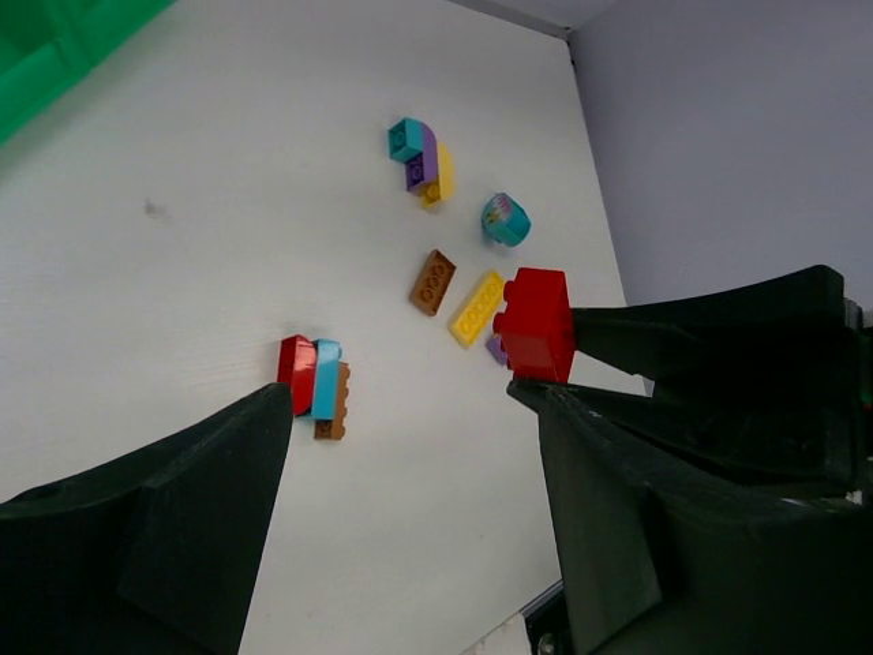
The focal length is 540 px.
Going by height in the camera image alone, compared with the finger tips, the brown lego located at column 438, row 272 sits higher.
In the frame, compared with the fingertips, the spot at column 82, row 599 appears lower.
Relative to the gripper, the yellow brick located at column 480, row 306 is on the right.
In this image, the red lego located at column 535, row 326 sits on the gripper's right.
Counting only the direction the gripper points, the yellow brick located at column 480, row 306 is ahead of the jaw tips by 311 millimetres.
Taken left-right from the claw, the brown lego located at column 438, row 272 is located 11 millimetres right.
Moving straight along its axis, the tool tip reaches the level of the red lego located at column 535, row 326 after 48 millimetres.
